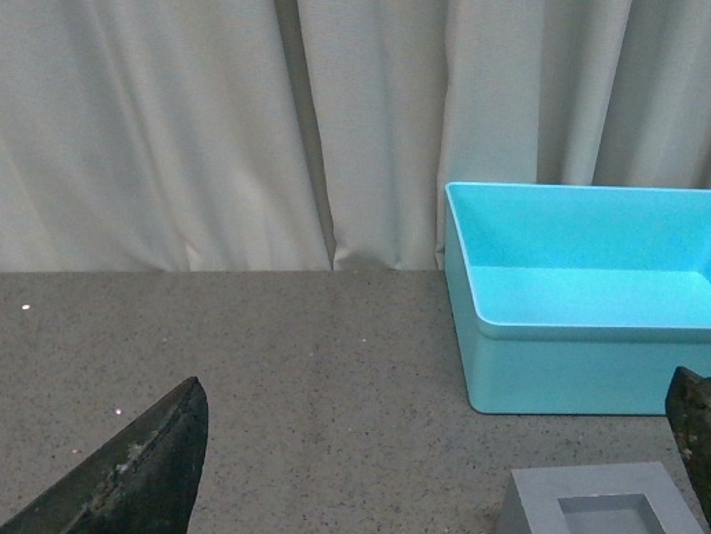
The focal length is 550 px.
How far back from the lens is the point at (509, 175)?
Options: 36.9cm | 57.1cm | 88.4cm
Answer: 57.1cm
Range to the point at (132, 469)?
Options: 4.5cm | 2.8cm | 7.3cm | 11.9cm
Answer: 7.3cm
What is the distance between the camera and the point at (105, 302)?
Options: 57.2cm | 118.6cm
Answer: 57.2cm
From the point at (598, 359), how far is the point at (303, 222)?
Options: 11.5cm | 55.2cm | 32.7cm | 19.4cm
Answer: 32.7cm
